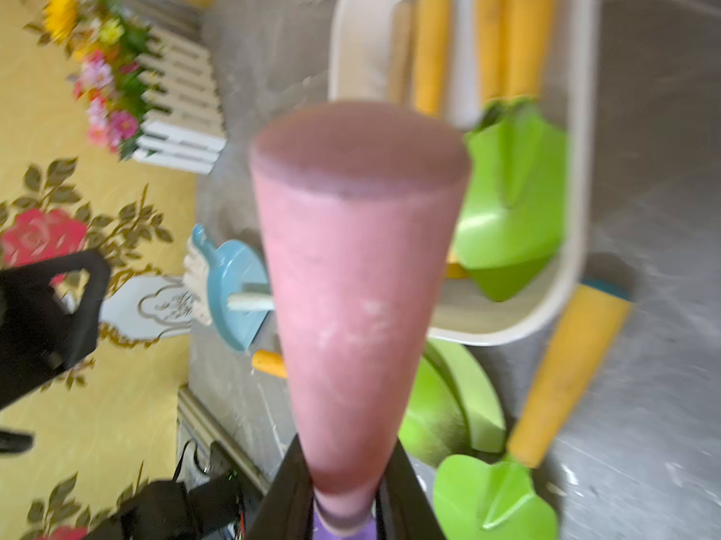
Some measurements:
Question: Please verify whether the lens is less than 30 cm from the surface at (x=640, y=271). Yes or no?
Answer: Yes

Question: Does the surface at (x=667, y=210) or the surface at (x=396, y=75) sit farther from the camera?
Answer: The surface at (x=396, y=75)

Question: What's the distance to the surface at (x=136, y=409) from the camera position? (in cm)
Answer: 63.2 cm

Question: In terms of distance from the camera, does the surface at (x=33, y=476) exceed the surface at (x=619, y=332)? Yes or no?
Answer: Yes

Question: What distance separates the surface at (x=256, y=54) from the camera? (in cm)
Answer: 45.9 cm

